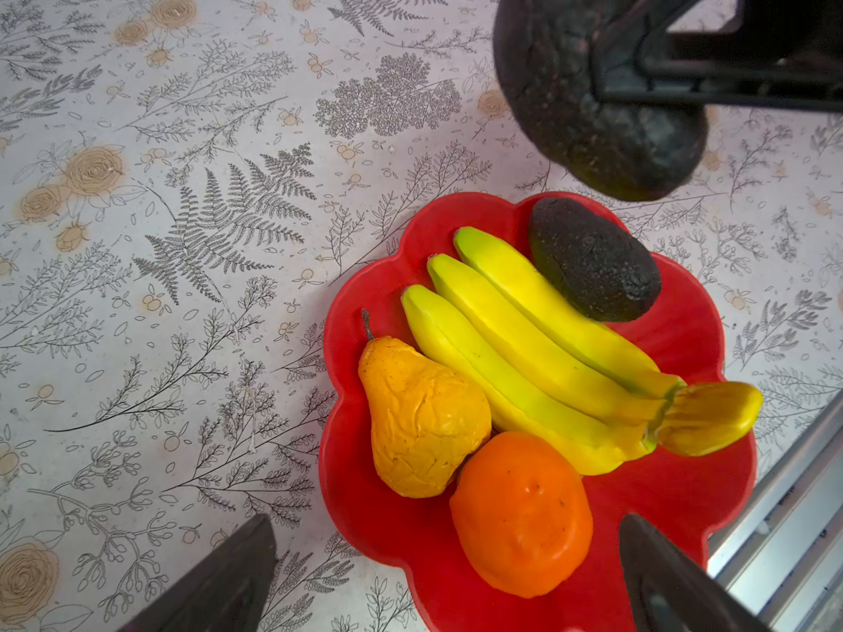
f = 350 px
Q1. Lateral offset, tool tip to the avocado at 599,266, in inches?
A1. 3.3 inches right.

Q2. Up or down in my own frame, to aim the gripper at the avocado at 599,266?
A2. Up.

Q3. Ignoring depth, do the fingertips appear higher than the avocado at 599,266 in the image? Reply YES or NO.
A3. NO.

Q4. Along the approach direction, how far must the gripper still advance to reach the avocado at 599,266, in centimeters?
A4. About 13.4 centimeters.

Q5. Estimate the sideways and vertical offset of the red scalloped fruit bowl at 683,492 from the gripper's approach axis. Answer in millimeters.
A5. 130 millimeters right, 85 millimeters down.

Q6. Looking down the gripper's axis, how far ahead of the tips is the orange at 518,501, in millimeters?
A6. About 50 millimeters.

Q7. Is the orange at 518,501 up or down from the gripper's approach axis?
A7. Down.

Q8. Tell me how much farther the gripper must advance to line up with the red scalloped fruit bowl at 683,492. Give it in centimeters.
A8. About 7.6 centimeters.

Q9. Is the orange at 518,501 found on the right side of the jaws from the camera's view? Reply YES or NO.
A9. YES.

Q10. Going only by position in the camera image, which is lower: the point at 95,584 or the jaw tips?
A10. The point at 95,584.

